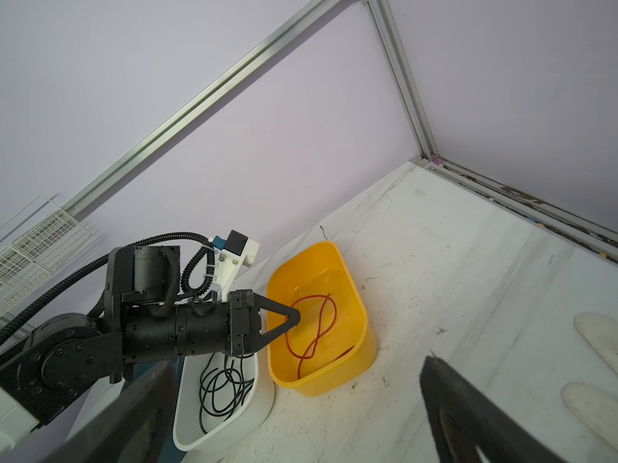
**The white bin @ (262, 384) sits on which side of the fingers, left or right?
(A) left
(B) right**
A

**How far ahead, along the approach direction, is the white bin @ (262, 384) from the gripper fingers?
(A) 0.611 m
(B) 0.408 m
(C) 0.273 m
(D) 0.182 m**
D

